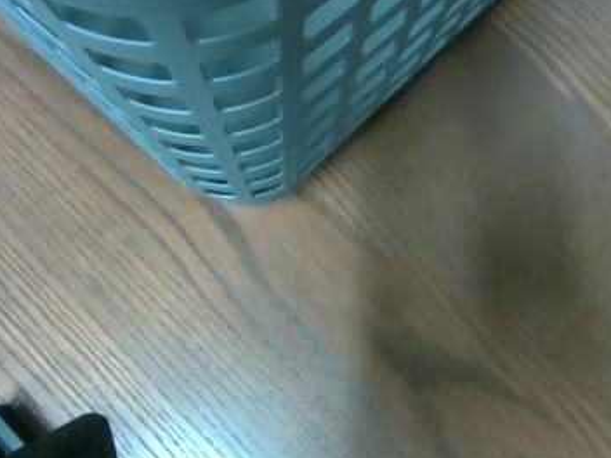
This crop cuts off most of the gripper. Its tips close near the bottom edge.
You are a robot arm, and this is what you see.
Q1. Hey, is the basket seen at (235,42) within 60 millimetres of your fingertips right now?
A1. no

